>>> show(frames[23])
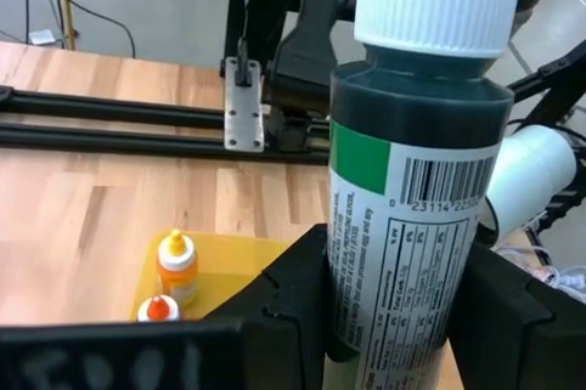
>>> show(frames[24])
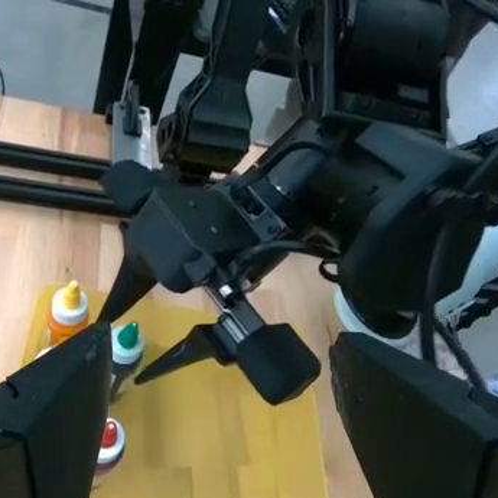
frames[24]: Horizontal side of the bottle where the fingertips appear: right
